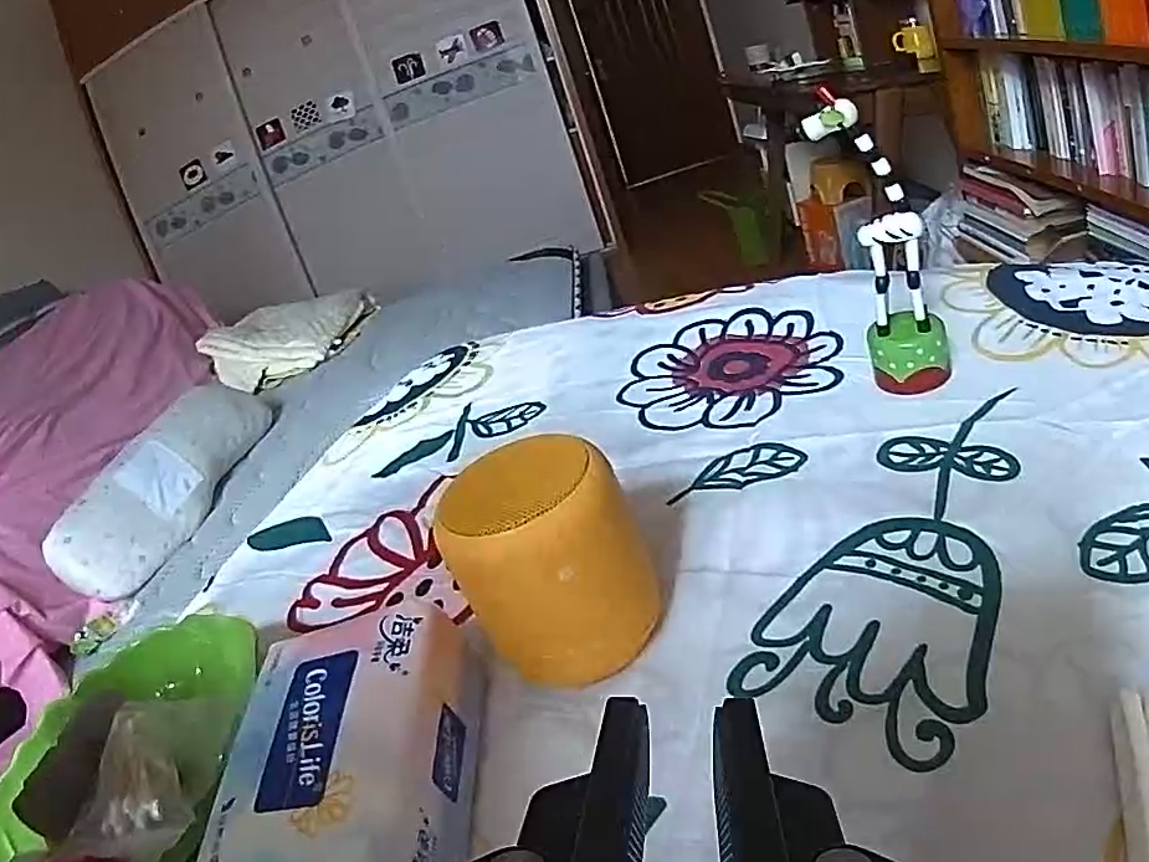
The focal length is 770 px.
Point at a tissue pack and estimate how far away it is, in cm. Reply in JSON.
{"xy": [345, 771], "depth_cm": 22.2}
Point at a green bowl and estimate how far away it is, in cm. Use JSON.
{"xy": [186, 650], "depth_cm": 34.3}
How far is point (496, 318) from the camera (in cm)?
188.6
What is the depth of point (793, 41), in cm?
300.7
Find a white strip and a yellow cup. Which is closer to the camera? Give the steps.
White strip: pixel (1145, 829), depth ≈ 18.5 cm
Yellow cup: pixel (550, 560), depth ≈ 25.7 cm
Comparison: 18.5 < 25.7
Closer to the camera: white strip
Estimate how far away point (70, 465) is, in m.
1.258
